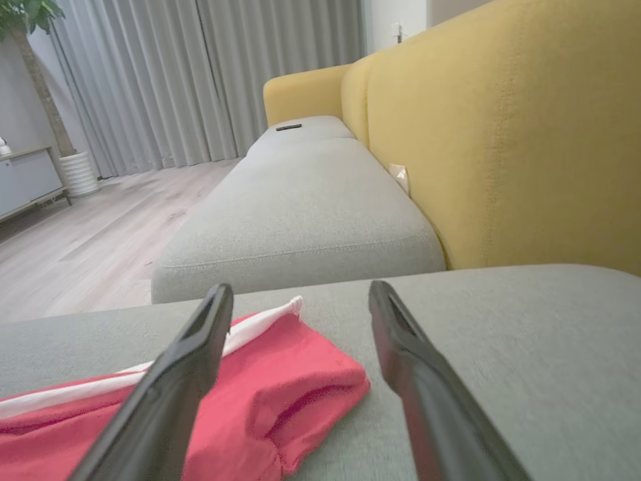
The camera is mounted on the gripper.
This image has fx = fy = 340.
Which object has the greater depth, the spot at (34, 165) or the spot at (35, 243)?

The more distant is the spot at (34, 165).

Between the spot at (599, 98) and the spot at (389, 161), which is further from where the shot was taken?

I think the spot at (389, 161).

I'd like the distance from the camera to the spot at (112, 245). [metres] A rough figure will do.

I'd say 1.7m.

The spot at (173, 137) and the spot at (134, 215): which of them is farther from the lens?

The spot at (173, 137) is further.

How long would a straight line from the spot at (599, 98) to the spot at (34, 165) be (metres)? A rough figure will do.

~3.2m

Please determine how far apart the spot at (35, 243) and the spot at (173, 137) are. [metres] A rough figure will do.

Straight line: 2.0m.

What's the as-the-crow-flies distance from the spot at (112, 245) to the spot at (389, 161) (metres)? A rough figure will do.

I get 1.5m.

